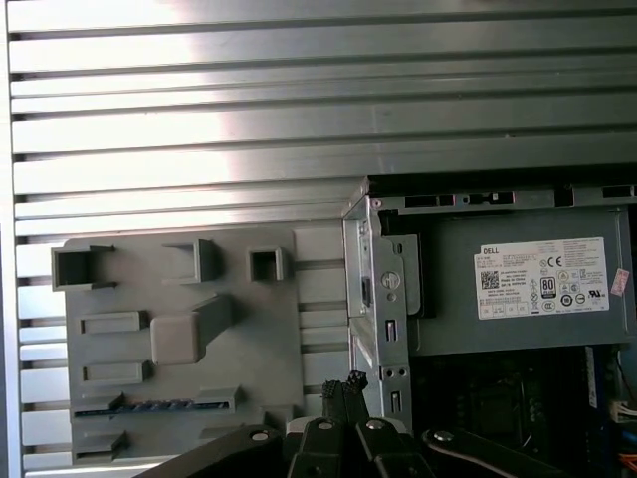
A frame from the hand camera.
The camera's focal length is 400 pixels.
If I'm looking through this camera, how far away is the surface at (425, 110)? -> The surface at (425, 110) sits about 38.7 cm away.
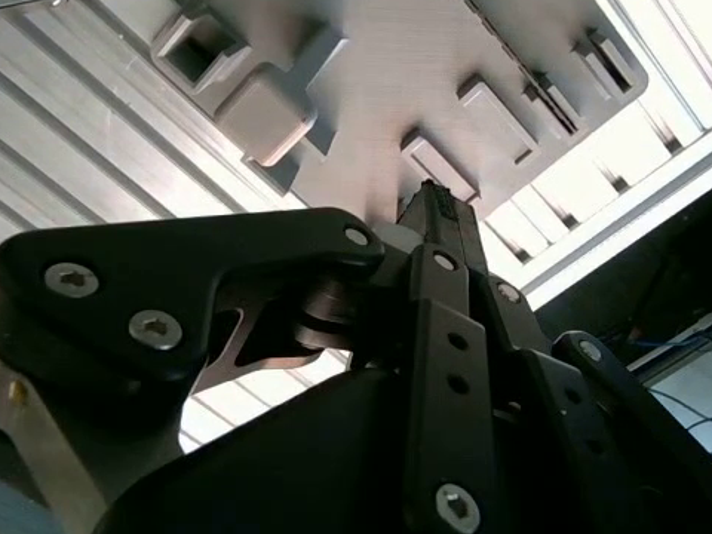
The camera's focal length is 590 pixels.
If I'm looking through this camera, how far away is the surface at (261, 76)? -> The surface at (261, 76) sits about 21.3 cm away.
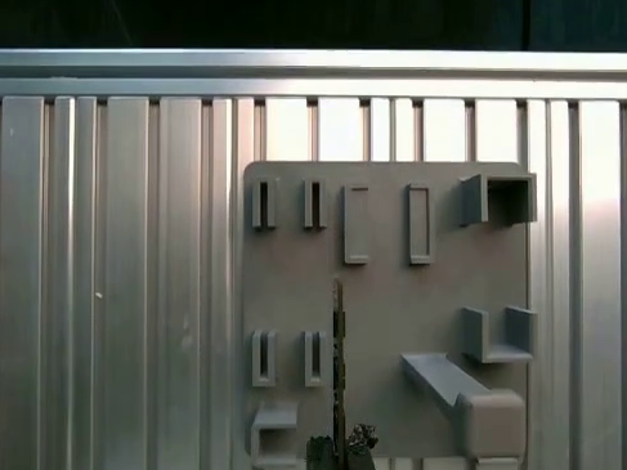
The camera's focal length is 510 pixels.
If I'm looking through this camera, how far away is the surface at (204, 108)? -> The surface at (204, 108) sits about 38.4 cm away.
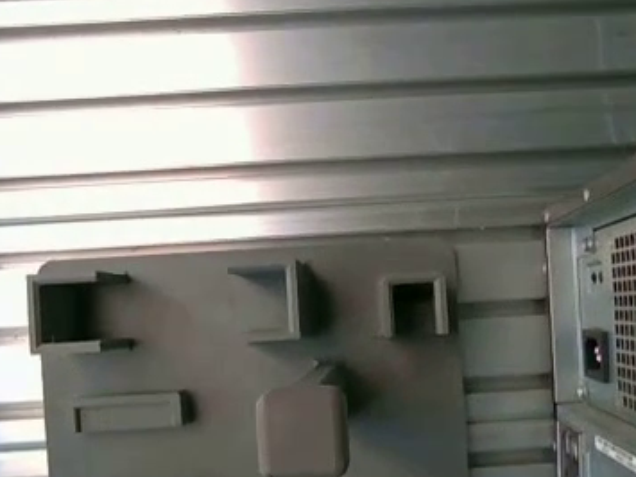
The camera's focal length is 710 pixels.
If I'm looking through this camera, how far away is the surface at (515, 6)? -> The surface at (515, 6) sits about 38.4 cm away.
